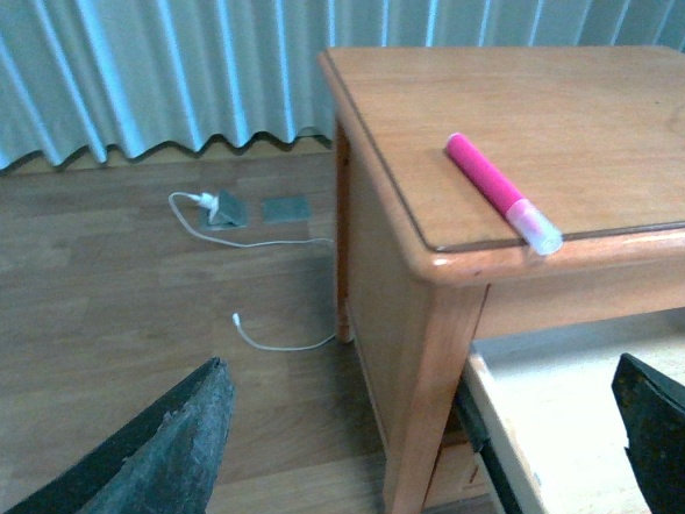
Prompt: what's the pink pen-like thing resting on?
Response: on top of the wooden desk

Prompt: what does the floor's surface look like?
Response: it has a brownish wood-grain plank pattern.

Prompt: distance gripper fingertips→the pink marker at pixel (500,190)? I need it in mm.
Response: 220

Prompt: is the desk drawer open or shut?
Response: the drawer is pulled open.

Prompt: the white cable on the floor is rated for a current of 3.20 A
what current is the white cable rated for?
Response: 3.20 A

